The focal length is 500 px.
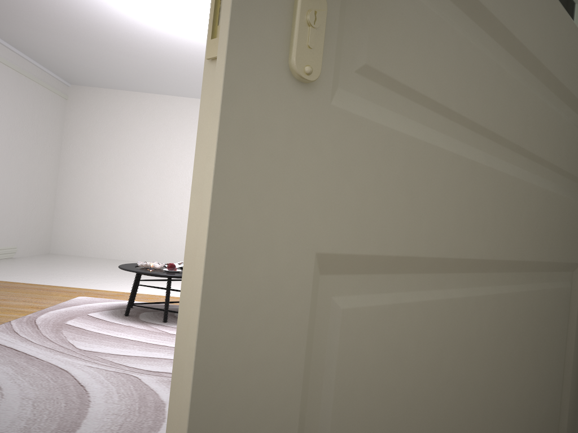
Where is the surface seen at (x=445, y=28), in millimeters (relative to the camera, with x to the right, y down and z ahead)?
(153, -213, 563)

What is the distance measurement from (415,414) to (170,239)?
937 cm

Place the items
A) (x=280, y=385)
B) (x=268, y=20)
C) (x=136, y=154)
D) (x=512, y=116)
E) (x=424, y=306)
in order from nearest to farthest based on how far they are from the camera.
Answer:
(x=268, y=20) → (x=280, y=385) → (x=424, y=306) → (x=512, y=116) → (x=136, y=154)

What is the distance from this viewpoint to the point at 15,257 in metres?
8.17

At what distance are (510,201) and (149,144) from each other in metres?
9.50

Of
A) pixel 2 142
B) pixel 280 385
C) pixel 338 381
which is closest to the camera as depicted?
pixel 280 385

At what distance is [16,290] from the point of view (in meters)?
5.31

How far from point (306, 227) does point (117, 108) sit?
10.0 metres

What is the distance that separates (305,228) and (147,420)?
227cm

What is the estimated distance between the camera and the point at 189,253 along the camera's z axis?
14.2 inches

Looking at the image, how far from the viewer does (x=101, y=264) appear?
8499 millimetres

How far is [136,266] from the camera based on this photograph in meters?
4.77

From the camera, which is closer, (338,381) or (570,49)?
(338,381)

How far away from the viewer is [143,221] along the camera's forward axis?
9506mm

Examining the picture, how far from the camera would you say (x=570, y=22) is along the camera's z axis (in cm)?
90

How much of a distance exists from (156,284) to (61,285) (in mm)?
1210

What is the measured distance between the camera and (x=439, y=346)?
60 cm

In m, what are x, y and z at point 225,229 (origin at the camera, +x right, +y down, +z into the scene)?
(-0.06, 0.01, 0.34)

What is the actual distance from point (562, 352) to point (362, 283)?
28.9 inches

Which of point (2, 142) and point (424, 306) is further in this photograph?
point (2, 142)

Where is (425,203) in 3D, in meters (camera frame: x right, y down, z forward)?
(0.13, -0.01, 0.54)

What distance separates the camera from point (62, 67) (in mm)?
8345

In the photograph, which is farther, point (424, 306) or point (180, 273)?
point (180, 273)
